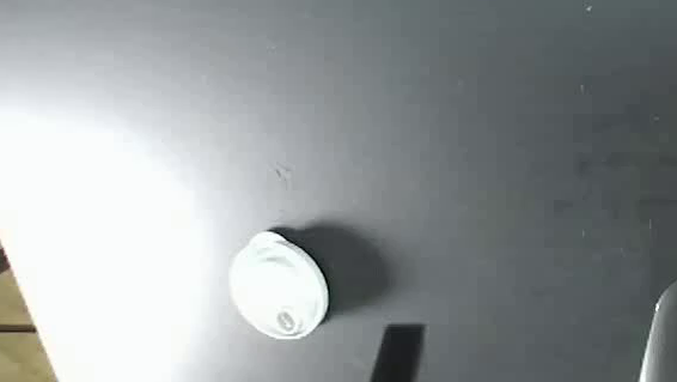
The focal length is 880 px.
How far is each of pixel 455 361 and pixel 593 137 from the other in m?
0.239

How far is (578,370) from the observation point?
67.7cm

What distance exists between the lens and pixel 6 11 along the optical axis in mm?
776

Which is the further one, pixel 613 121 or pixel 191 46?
pixel 191 46

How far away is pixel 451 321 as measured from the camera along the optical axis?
0.713 metres

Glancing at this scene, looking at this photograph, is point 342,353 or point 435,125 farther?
point 342,353

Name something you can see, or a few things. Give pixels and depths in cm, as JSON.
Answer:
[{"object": "dark table", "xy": [508, 67], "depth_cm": 60.1}]

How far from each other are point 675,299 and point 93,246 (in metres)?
0.527

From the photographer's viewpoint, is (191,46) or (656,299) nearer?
(656,299)

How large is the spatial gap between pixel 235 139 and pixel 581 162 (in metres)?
0.281

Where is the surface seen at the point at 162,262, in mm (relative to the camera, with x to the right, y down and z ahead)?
(-154, 66, 825)

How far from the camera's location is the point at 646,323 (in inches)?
24.94

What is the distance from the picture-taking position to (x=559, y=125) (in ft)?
1.969

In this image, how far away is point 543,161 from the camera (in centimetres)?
61.8

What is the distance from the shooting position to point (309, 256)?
2.450 ft

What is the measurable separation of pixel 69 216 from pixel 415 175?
347mm

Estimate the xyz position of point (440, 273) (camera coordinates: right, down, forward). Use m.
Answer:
(0.081, 0.066, 0.697)

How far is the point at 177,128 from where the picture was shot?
2.464 feet
